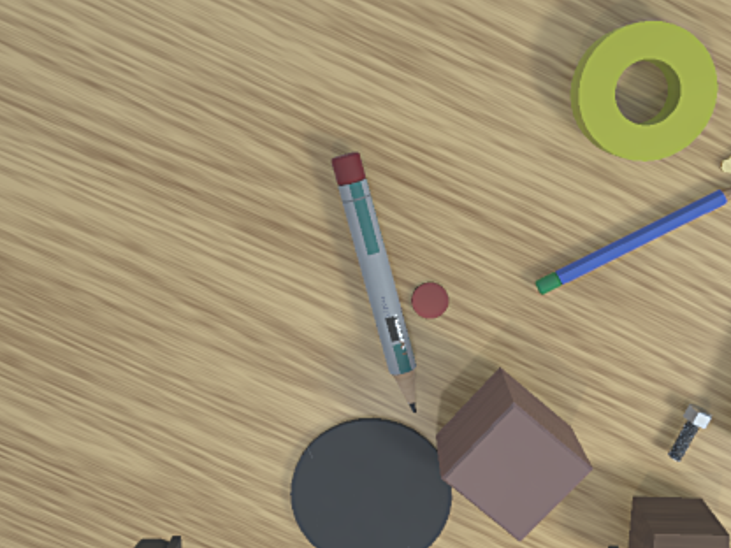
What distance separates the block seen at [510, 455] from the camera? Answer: 394 millimetres.
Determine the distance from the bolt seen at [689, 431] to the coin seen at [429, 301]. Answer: 159 millimetres.
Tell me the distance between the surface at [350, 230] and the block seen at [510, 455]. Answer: 138 millimetres.
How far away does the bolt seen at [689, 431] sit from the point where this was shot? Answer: 435 millimetres.
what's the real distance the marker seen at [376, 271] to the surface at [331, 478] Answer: 126 millimetres.
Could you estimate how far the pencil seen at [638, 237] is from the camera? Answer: 413 millimetres.
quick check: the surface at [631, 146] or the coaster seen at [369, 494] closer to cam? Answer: The surface at [631, 146].
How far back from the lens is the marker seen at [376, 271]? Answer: 414 millimetres.
